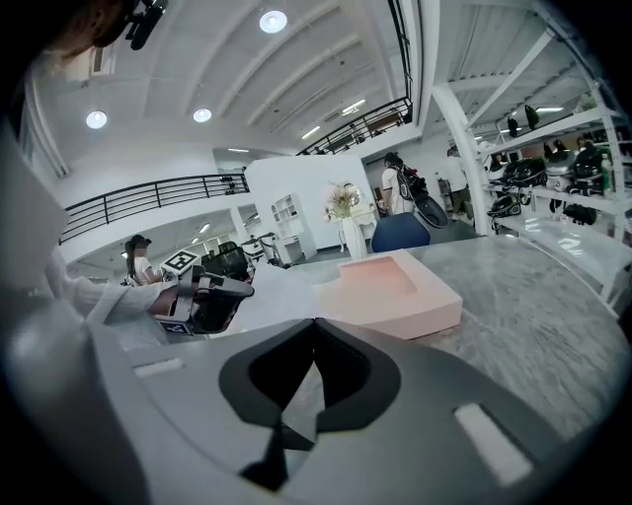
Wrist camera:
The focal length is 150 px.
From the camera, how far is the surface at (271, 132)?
607.7 centimeters.

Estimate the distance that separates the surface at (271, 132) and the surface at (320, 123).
241.1 centimeters.

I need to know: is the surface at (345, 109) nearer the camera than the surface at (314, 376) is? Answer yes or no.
No.

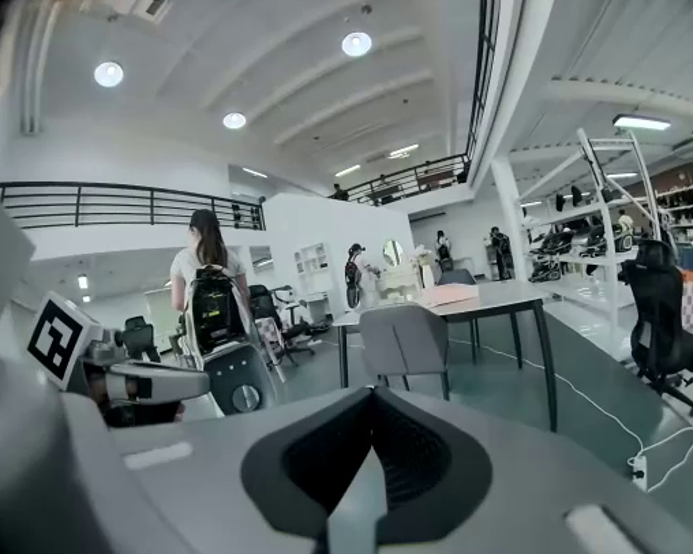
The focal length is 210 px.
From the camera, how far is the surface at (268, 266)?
636.2 centimeters.

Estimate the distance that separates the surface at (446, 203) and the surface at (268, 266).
553.8 centimeters.

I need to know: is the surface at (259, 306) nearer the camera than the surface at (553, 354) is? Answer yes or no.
No.

